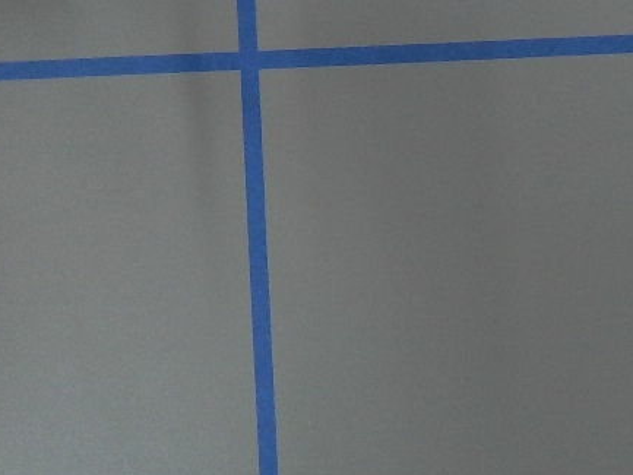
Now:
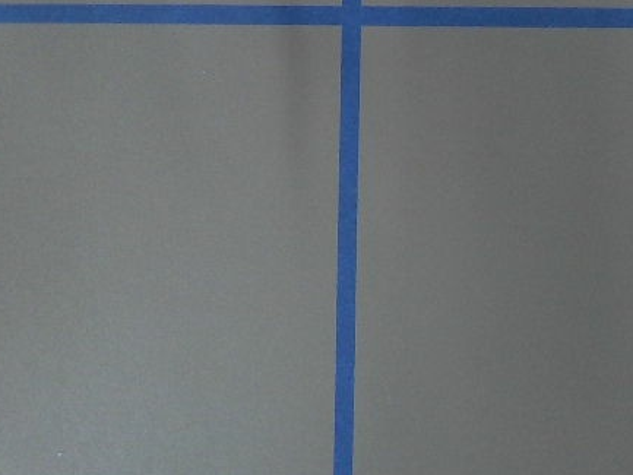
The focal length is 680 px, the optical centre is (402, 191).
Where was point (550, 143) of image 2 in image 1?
[443, 169]
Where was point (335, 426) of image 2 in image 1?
[259, 452]
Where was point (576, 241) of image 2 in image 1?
[474, 258]
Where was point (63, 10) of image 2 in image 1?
out of view
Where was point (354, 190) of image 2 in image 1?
[262, 225]
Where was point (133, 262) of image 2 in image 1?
[52, 308]
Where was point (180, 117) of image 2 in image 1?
[90, 166]
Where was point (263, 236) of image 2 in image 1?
[178, 274]
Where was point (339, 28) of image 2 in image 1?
[238, 73]
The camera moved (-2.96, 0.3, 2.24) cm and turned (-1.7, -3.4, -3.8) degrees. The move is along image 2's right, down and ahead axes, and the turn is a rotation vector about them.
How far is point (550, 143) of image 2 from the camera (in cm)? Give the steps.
Match in image 1: (443, 169)
Lens distortion: small
Without the rotation = (443, 169) rotated by (1.7, 3.4, 3.8) degrees = (486, 153)
Parallax in x = 486 - 550 = -64 px
Pixels from centre = 486 - 402 = 84 px
Depth = (focal length · move right - pixels from centre · move ahead) / parallax = (680 · (-2.96) - 84 · 2.24) / (-64) = (-2012.8 - 188.16) / (-64) = -2200.96 / (-64) = 34.4 cm
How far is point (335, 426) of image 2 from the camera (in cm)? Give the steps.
Match in image 1: (259, 452)
Lens distortion: small
Without the rotation = (259, 452) rotated by (1.7, 3.4, 3.8) degrees = (286, 418)
Parallax in x = 286 - 335 = -49 px
Pixels from centre = 286 - 402 = -116 px
Depth = (focal length · move right - pixels from centre · move ahead) / parallax = (680 · (-2.96) - (-116) · 2.24) / (-49) = (-2012.8 - (-259.84)) / (-49) = -1752.96 / (-49) = 35.8 cm
